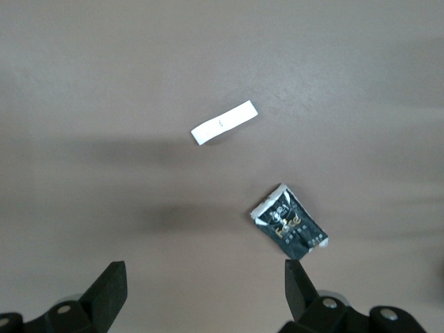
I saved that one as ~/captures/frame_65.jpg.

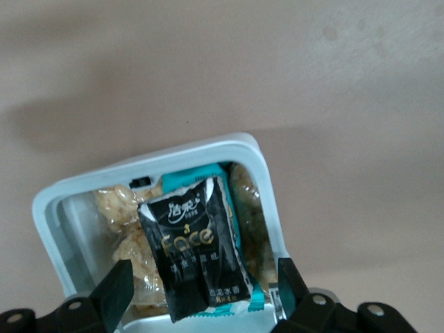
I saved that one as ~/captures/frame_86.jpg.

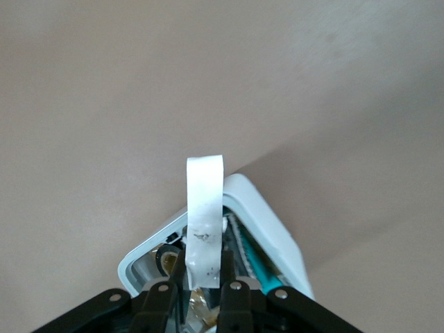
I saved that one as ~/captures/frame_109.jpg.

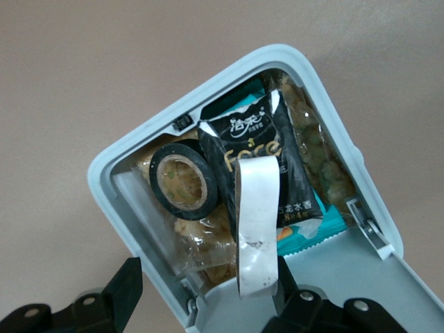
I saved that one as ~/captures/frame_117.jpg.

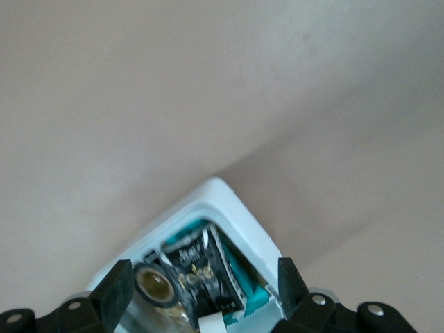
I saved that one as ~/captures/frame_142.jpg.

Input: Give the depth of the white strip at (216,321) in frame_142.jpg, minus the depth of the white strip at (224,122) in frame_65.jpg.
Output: -5.6 centimeters.
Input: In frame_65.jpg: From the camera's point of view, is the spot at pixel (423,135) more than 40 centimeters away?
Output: No.
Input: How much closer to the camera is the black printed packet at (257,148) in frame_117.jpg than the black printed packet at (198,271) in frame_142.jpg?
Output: 8.7 centimeters.
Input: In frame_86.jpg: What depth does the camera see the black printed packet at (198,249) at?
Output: 15.3 centimeters.
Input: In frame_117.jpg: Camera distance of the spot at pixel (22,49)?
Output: 28.8 centimeters.
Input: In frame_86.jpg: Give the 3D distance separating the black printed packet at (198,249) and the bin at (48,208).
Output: 10.2 centimeters.
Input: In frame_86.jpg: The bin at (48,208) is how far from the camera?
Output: 17.1 centimeters.
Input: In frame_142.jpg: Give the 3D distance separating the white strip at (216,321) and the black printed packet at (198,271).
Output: 4.9 centimeters.
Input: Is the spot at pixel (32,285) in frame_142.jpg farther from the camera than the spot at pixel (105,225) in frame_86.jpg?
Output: Yes.
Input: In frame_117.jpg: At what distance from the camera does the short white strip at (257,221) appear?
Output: 12.6 centimeters.
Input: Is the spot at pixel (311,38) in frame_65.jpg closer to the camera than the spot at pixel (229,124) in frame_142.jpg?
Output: Yes.
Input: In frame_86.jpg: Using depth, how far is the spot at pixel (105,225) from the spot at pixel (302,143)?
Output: 18.6 centimeters.
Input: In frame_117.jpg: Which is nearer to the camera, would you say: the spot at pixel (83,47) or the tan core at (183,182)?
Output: The tan core at (183,182).
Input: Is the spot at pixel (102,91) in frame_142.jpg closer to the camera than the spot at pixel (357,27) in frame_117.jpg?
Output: No.
